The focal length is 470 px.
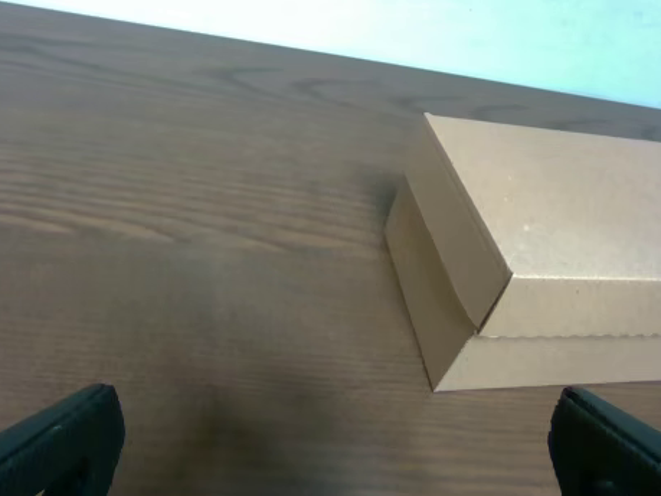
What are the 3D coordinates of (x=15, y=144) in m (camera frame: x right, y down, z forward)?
(-0.236, -0.077, 0.348)

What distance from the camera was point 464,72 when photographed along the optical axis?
2.018 feet

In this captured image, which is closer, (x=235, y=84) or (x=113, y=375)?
(x=113, y=375)

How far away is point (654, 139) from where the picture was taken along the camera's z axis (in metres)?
0.587

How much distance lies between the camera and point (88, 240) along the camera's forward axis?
0.296 m

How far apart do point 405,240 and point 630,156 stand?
15.4 centimetres

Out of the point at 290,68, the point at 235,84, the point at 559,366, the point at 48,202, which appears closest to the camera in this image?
the point at 559,366

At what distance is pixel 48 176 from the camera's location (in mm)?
331

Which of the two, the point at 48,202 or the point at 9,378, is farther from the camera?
the point at 48,202

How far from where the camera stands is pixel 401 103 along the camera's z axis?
51.9 centimetres

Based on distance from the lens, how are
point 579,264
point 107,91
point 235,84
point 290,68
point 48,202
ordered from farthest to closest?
point 290,68 > point 235,84 > point 107,91 > point 48,202 > point 579,264

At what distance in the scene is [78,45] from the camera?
474 millimetres

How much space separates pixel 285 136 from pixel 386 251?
0.157 meters

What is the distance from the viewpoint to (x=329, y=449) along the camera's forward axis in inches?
9.10

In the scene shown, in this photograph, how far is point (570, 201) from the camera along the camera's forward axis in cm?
24.3

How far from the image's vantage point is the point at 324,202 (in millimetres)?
368

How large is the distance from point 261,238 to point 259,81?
0.780ft

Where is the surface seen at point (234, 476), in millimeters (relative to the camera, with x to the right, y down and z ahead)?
(-44, 105, 214)

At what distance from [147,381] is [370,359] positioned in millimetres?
122

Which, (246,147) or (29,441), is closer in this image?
(29,441)

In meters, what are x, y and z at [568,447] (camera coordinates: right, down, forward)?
(0.046, 0.039, 0.089)

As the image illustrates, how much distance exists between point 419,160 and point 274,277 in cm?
11.7

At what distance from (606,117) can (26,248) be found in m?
0.659
